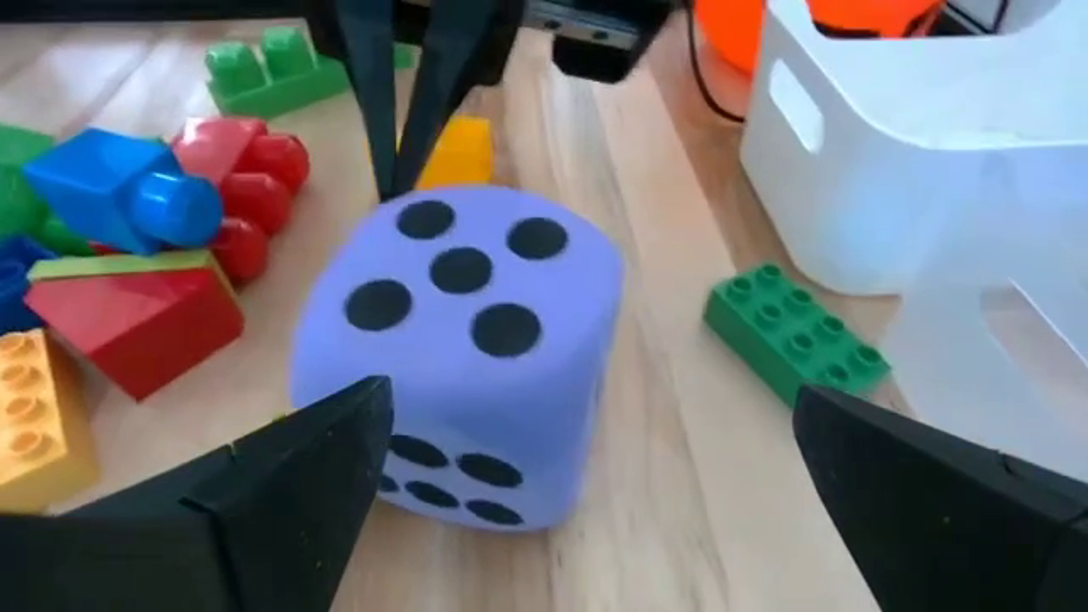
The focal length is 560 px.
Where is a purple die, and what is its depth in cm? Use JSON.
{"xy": [463, 305], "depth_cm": 13.4}
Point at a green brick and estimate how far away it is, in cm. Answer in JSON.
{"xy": [794, 342], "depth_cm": 20.6}
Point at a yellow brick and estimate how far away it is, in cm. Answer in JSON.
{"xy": [46, 442], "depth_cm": 17.5}
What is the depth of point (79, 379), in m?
0.212
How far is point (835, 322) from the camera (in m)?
0.209
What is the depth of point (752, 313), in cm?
21.5
